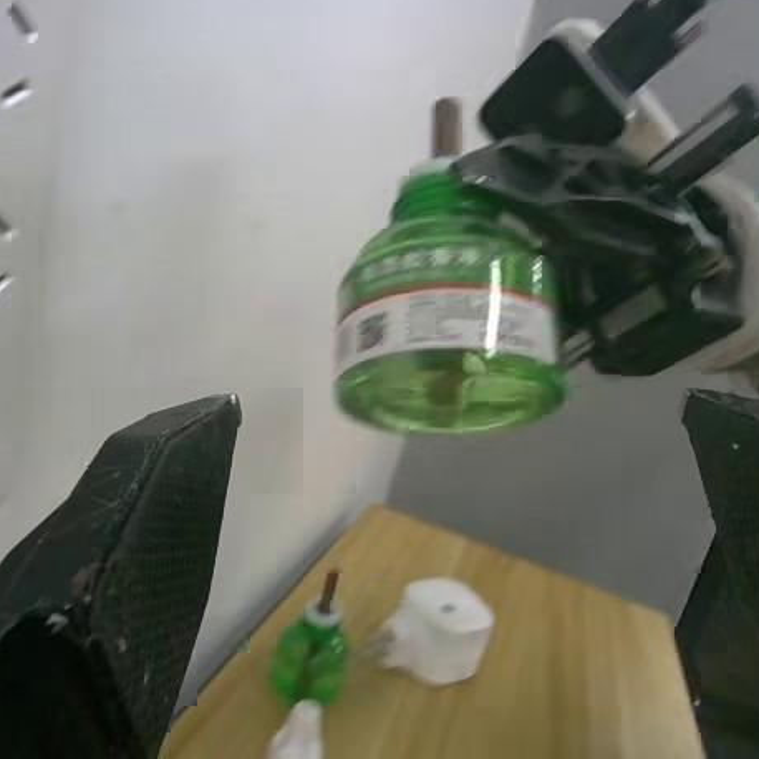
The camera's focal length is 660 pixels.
Operator: Would nudging the small white cap at pixel (300,733) rightward in the camera's view give it more room from the white mosquito repellent heater?
Robot: no
Operator: If the white mosquito repellent heater tows the small white cap at pixel (300,733) behind it, which way is the pair heading in the image, left or right?
Robot: right
